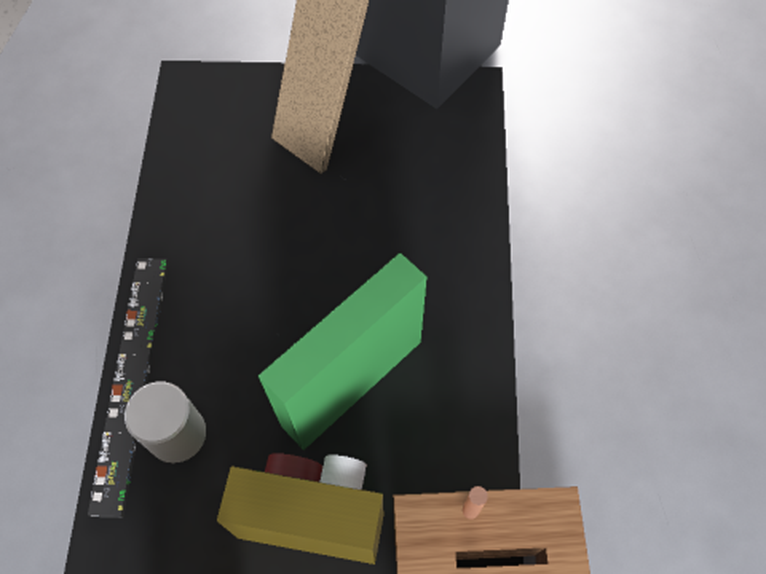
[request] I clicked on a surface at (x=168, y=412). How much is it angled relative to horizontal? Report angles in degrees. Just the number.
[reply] 0
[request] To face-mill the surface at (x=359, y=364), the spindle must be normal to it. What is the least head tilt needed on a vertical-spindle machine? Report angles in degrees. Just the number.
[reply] 90
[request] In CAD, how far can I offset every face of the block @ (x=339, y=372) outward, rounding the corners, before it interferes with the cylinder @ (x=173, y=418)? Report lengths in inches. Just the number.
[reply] 2
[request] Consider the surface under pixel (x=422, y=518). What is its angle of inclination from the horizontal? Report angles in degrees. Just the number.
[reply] 0
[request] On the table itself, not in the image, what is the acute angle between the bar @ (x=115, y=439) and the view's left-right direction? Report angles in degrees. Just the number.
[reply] 88
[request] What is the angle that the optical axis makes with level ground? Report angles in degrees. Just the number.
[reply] 65
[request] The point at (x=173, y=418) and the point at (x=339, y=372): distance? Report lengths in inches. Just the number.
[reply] 4
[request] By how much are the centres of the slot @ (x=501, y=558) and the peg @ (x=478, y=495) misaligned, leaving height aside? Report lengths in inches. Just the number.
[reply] 1
